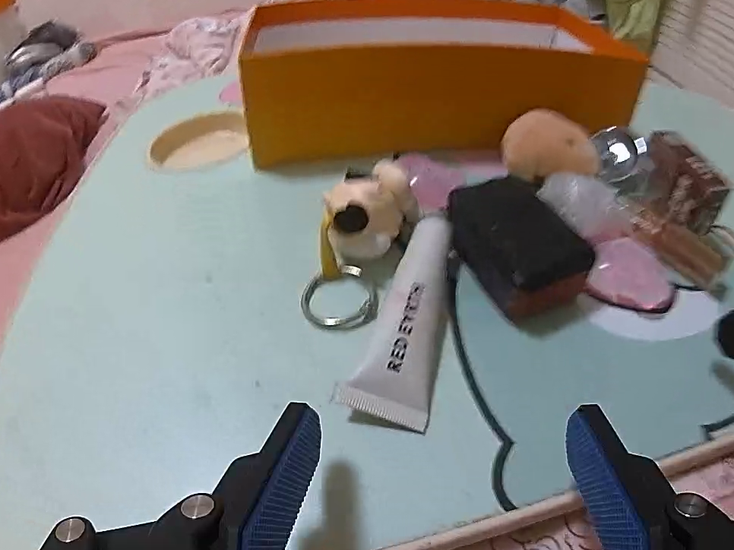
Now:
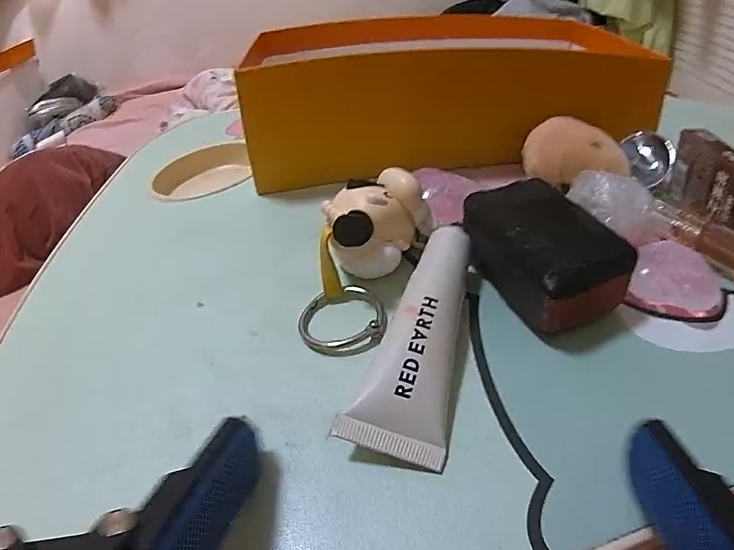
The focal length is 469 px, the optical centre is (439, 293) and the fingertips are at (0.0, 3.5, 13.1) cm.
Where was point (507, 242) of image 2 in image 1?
[483, 240]
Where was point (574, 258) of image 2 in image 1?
[540, 258]
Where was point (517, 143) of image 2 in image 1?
[497, 133]
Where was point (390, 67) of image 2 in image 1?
[388, 59]
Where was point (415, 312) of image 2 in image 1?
[404, 298]
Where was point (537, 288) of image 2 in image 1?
[507, 281]
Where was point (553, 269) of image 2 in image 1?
[521, 267]
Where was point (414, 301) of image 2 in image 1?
[403, 288]
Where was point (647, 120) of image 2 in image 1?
[621, 116]
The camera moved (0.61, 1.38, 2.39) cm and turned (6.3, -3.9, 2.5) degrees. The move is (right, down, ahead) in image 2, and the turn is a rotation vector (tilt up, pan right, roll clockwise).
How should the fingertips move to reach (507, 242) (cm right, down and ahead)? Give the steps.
Same point in image 1: (483, 240)
Lens distortion: small
Without the rotation = (483, 240) rotated by (-6.3, 3.9, -2.5) degrees = (514, 289)
Disparity in y = 289 - 242 = 47 px
Pixels from centre = 289 - 293 = -4 px
Depth = (focal length * move down - pixels from centre * move ahead) / disparity = (469 * 1.38 - (-4) * 2.39) / 47 = (647.22 - (-9.56)) / 47 = 656.78 / 47 = 14.0 cm
Right of the camera = (x - centre x) * depth / focal length = (507 - 439) * 14.0 / 469 = 2.0 cm
Down from the camera = (y - centre y) * depth / focal length = (242 - 293) * 14.0 / 469 = -1.5 cm
From the fingertips = (right, down, depth) - fingertips = (2.0, -1.5, 14.0) - (0.0, 3.5, 13.1) = (2.0, -5.0, 0.9) cm
Is that point where the fingertips would close? no
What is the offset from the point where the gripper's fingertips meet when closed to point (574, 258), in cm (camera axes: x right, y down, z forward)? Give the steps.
Same point in image 1: (540, 258)
Lens distortion: small
Without the rotation = (540, 258) rotated by (-6.3, 3.9, -2.5) degrees = (573, 304)
Disparity in y = 304 - 258 = 46 px
Pixels from centre = 304 - 293 = 11 px
Depth = (focal length * move down - pixels from centre * move ahead) / disparity = (469 * 1.38 - 11 * 2.39) / 46 = (647.22 - 26.29) / 46 = 620.93 / 46 = 13.5 cm
Right of the camera = (x - centre x) * depth / focal length = (574 - 439) * 13.5 / 469 = 3.9 cm
Down from the camera = (y - centre y) * depth / focal length = (258 - 293) * 13.5 / 469 = -1.0 cm
From the fingertips = (right, down, depth) - fingertips = (3.9, -1.0, 13.5) - (0.0, 3.5, 13.1) = (3.9, -4.5, 0.4) cm
Is that point where the fingertips would close? no
